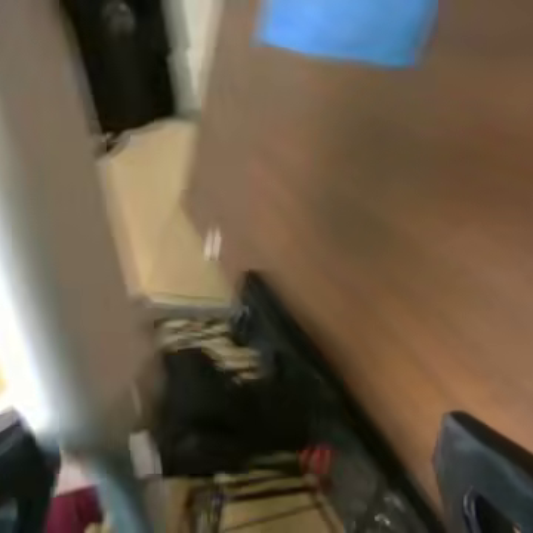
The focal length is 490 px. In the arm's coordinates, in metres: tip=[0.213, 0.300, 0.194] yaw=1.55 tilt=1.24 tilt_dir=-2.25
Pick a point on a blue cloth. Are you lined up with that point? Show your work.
Blue cloth: at (372, 31)
Going straight down, the gripper lands: right of the picture
Gap right in the picture ≈ -0.209 m
Gap up in the picture ≈ 0.264 m
Picture right, in the arm's axes = (cos(yaw), sin(yaw)) = (cos(1.55), sin(1.55)) = (0.021, 1.000)
Picture up, in the arm's axes = (-sin(yaw), cos(yaw)) = (-1.000, 0.021)
Move = gap right * picture right + gap up * picture up = -0.209 * (0.021, 1.000) + 0.264 * (-1.000, 0.021) = (-0.268, -0.203) m
Target = tip + move = (0.213, 0.300) + (-0.268, -0.203) = (-0.055, 0.097) m
Length of the move = sqrt((-0.268)^2 + (-0.203)^2) = 0.336 m
Lined up (within 0.02 m)? 0.336 >= 0.02, so no
